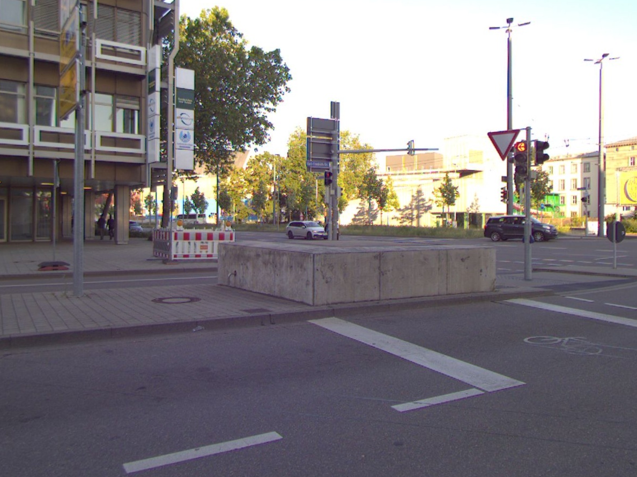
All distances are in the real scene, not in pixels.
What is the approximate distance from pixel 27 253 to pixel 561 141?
125ft

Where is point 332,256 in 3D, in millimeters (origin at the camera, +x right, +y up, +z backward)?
(198, -252, -7856)

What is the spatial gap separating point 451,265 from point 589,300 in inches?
92.5

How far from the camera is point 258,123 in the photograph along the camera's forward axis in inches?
1342

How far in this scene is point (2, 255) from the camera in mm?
19277

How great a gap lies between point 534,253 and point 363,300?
15.0 meters

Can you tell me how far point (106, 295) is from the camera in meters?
8.33

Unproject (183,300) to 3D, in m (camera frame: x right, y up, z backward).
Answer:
(-2.07, -0.90, -7.99)

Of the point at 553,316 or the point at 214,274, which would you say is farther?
the point at 214,274

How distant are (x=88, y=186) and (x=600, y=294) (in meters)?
31.5

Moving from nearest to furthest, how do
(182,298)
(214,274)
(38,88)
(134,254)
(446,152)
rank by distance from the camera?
(182,298) → (214,274) → (134,254) → (38,88) → (446,152)

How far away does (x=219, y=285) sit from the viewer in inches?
382

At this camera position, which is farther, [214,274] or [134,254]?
[134,254]

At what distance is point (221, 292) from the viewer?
28.6 ft

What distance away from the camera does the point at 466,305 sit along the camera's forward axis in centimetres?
832

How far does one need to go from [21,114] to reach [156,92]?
7.27 m

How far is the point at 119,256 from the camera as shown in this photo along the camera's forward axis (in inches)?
727

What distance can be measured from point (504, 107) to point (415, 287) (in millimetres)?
31864

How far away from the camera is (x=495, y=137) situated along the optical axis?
529 inches

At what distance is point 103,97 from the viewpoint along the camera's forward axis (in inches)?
1024

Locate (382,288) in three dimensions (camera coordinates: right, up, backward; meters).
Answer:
(0.99, -0.75, -8.38)

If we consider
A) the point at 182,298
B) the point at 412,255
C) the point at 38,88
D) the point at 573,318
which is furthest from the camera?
the point at 38,88
